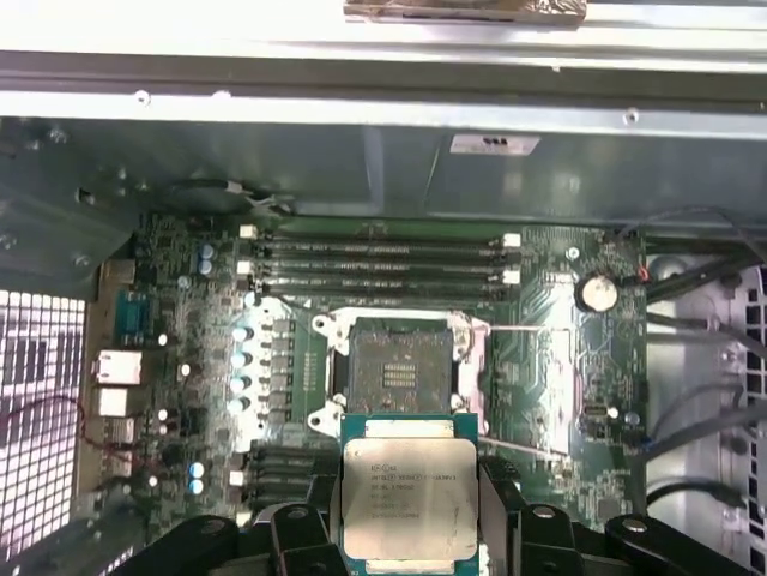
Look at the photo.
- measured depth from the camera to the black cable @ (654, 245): 294 millimetres
